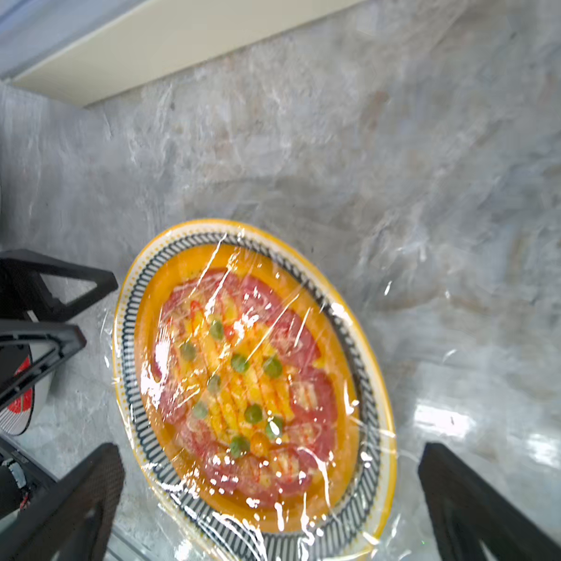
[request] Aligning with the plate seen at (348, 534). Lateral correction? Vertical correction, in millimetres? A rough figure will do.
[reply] Right 36 millimetres / down 93 millimetres.
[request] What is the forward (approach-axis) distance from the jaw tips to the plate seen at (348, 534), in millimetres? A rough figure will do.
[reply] 28 millimetres.
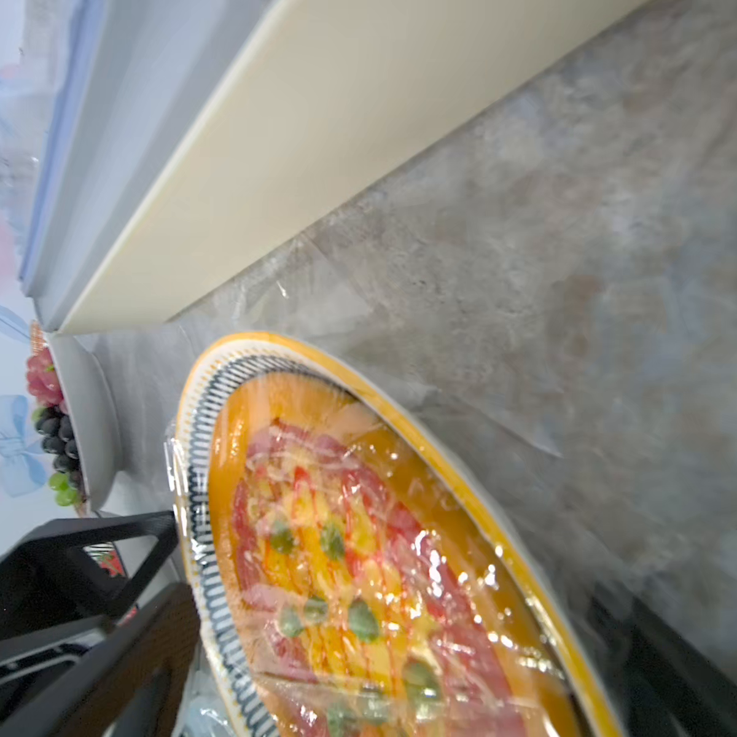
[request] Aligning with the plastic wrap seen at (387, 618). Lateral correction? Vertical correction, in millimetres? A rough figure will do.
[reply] Left 5 millimetres / down 20 millimetres.
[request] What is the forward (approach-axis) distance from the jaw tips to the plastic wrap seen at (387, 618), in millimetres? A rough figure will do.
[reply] 10 millimetres.
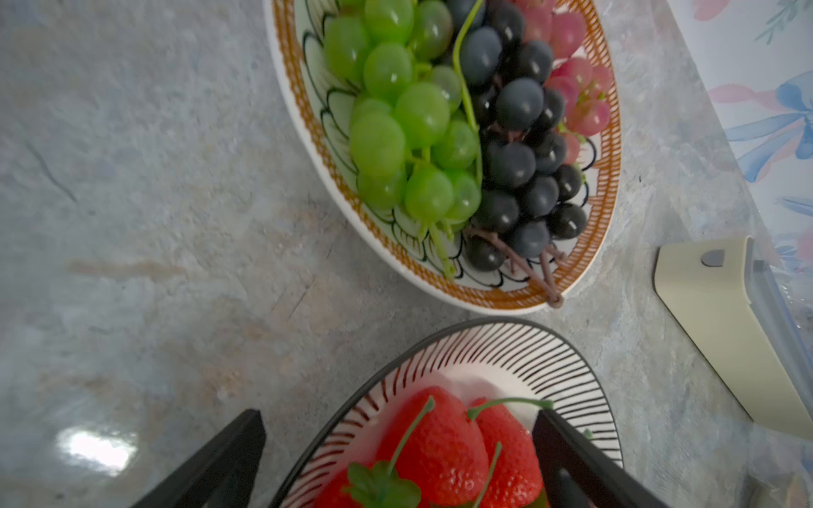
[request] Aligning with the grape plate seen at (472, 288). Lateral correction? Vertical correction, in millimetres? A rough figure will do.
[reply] Right 31 millimetres / up 22 millimetres.
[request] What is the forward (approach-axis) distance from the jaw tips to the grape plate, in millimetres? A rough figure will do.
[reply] 41 millimetres.
